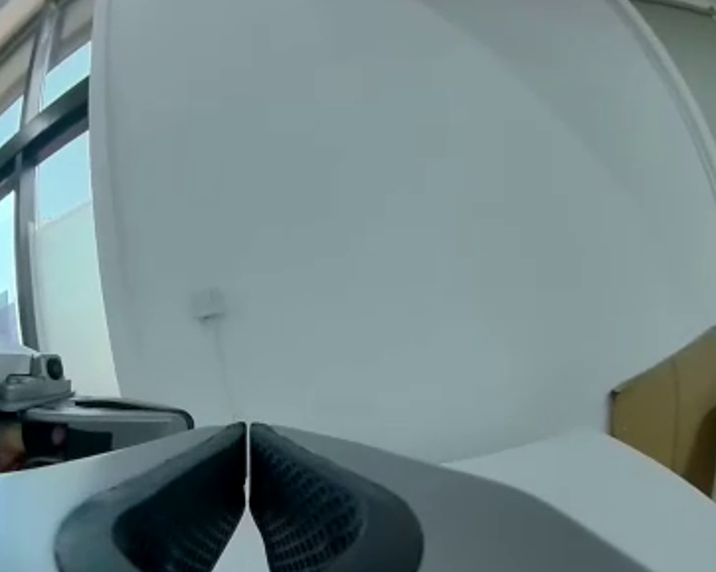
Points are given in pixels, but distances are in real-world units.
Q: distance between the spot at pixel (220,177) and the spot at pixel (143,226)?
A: 301 millimetres
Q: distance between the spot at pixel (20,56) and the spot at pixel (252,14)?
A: 2661 millimetres
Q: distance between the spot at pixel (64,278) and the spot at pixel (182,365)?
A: 1066 millimetres
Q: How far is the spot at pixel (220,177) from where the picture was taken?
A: 780 millimetres
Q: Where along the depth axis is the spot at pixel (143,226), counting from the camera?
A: 757 millimetres
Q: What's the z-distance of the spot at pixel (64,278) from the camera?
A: 1039 millimetres
